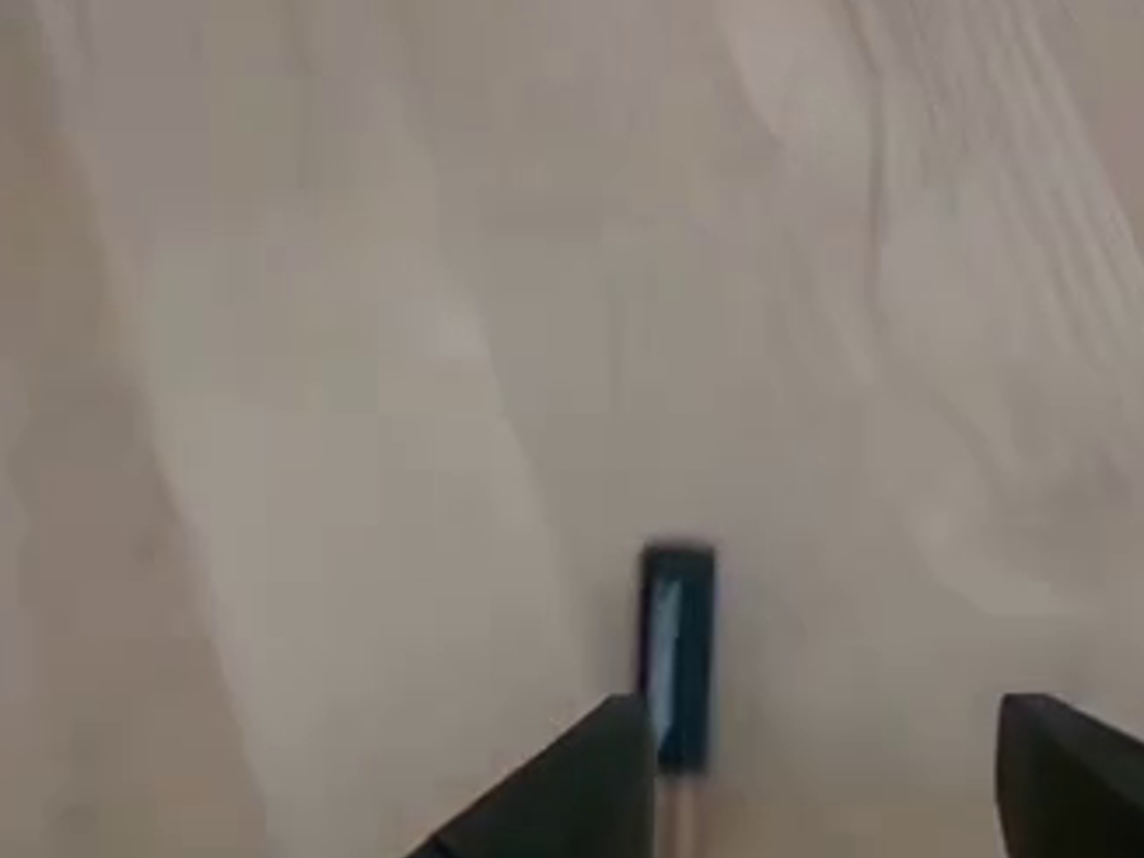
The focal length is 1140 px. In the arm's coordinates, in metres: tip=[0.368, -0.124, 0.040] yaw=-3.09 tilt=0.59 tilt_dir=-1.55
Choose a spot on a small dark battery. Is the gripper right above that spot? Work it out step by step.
Small dark battery: at (683, 653)
Spot straight below the gripper: (790, 757)
Gap right in the picture ≈ -0.014 m
Gap up in the picture ≈ 0.014 m
Picture right, in the arm's axes = (cos(yaw), sin(yaw)) = (cos(-3.09), sin(-3.09)) = (-0.999, -0.052)
Picture up, in the arm's axes = (-sin(yaw), cos(yaw)) = (0.052, -0.999)
Move = gap right × picture right + gap up × picture up = -0.014 × (-0.999, -0.052) + 0.014 × (0.052, -0.999) = (0.015, -0.013) m
Goal = tip + move = (0.368, -0.124) + (0.015, -0.013) = (0.383, -0.137) m
Distance to move = √(0.015² + (-0.013)²) = 0.01985 m
Lined up (within 0.02 m)? 0.01985 < 0.02, so yes
